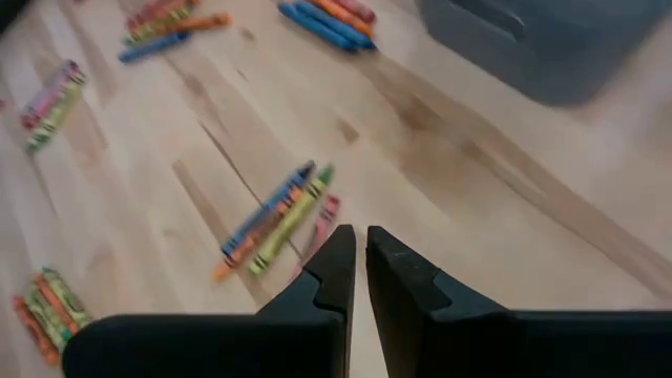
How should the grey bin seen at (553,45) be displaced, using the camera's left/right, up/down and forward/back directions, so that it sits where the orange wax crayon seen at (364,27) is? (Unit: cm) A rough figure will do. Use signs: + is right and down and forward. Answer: -7, -6, 10
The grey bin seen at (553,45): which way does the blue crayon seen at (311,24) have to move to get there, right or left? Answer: right
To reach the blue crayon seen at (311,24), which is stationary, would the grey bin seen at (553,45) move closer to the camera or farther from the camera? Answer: farther
